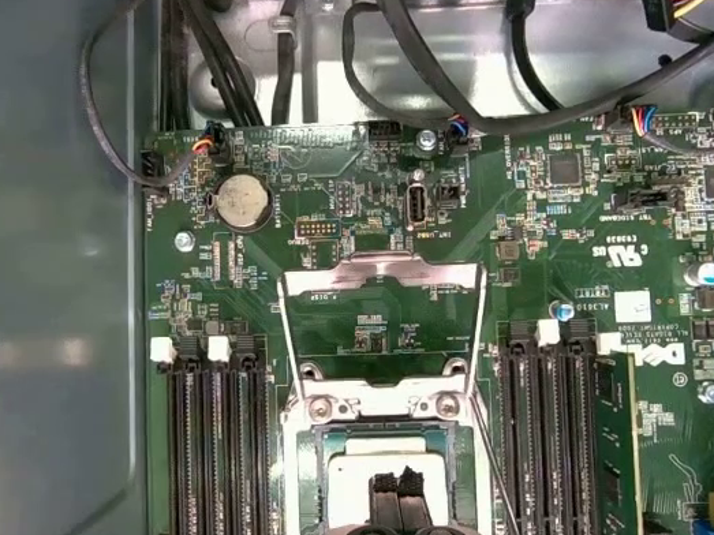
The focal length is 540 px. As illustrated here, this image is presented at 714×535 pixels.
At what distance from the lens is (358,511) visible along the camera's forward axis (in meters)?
0.191

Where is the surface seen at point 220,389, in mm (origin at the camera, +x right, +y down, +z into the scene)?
(-50, 45, 199)

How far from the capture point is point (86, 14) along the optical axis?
0.176 m

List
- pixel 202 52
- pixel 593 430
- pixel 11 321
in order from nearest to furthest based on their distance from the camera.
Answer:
1. pixel 11 321
2. pixel 593 430
3. pixel 202 52

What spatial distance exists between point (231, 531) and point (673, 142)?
0.221 metres

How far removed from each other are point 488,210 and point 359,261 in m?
0.052

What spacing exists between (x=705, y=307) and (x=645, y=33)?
0.376 feet

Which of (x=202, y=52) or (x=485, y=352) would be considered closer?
(x=485, y=352)

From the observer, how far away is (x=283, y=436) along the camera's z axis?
200 mm

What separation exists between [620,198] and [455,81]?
0.080 metres

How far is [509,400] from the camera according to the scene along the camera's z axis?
7.81 inches

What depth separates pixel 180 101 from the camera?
8.92 inches

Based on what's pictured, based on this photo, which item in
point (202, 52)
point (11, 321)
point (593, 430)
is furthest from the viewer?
point (202, 52)

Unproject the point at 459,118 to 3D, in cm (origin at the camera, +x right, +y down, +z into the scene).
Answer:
(3.5, -5.2, 18.7)

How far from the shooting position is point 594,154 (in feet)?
0.675

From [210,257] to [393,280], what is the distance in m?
0.071

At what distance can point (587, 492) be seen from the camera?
19.3 centimetres

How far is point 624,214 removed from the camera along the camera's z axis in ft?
0.668

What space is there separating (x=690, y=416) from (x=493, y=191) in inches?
4.35

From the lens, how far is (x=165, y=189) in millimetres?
208

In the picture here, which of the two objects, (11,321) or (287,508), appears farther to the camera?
(287,508)

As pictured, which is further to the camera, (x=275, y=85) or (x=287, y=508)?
(x=275, y=85)

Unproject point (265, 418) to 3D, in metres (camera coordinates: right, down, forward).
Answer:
(-0.034, 0.056, 0.201)
